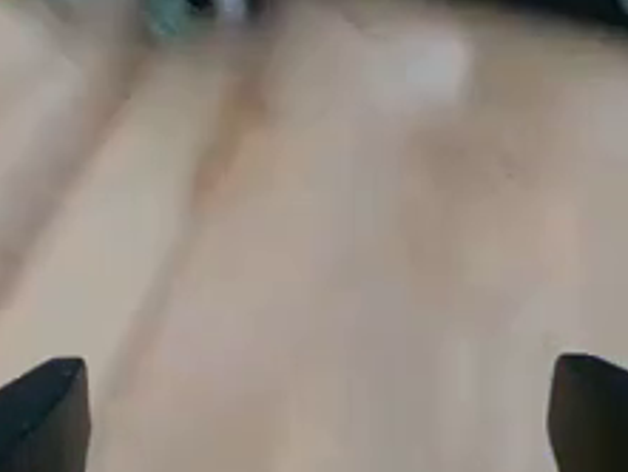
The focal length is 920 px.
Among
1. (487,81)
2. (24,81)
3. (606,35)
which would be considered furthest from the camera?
(606,35)

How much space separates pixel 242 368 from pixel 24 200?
10.6 centimetres

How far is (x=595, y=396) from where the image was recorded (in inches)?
3.85

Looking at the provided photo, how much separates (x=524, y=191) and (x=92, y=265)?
17.8cm

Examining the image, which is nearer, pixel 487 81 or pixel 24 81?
pixel 24 81

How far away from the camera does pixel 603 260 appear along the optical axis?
354mm

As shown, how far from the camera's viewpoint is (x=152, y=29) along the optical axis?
0.414 meters

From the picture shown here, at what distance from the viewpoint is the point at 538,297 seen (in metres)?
0.332

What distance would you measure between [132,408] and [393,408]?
7.9 cm

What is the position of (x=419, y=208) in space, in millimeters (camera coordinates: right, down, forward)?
(39, -10, 359)

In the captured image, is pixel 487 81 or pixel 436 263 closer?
pixel 436 263

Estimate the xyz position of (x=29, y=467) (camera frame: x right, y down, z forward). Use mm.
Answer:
(-26, 21, 82)

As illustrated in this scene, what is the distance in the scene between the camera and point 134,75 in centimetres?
39.6

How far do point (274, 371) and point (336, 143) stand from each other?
0.129 meters

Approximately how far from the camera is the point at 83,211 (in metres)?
0.322

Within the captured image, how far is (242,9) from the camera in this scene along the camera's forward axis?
1.430 ft

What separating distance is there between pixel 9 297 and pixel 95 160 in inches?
3.10

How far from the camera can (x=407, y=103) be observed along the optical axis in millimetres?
416

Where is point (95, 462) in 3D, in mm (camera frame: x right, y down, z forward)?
(-60, 62, 247)

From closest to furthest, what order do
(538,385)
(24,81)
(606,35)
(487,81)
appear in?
1. (538,385)
2. (24,81)
3. (487,81)
4. (606,35)

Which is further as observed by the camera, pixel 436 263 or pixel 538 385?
pixel 436 263

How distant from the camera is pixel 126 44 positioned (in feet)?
1.356
